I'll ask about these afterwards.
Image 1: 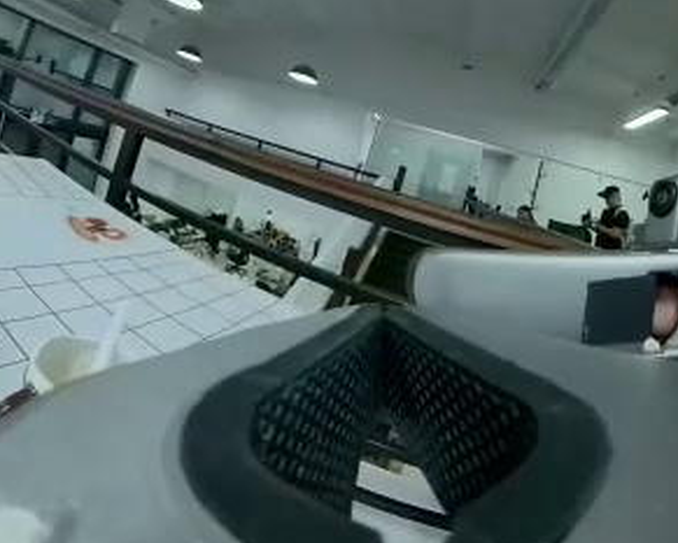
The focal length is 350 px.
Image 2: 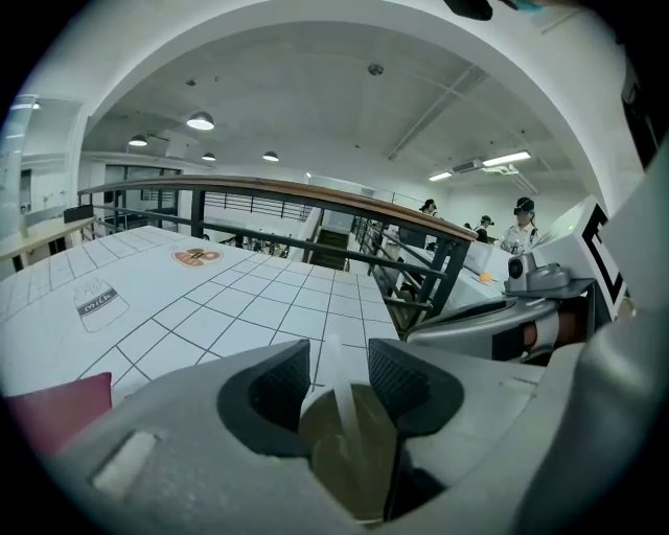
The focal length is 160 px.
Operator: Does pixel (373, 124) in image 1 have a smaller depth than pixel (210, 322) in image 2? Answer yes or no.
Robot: No.
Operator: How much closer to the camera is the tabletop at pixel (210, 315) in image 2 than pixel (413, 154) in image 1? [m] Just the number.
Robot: 4.89
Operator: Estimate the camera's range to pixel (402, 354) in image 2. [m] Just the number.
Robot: 0.07
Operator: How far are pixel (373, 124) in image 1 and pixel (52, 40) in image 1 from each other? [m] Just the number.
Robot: 5.41
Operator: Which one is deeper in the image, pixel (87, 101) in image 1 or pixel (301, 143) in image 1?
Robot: pixel (301, 143) in image 1
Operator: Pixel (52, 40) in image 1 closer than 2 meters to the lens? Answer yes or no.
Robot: No.
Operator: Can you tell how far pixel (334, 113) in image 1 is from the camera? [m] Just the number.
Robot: 5.22
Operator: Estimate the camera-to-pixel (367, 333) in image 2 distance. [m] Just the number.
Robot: 0.25
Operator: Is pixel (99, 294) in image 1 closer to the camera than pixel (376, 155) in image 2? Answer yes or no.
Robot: Yes.
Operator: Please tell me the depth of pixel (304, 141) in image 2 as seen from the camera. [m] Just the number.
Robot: 4.00
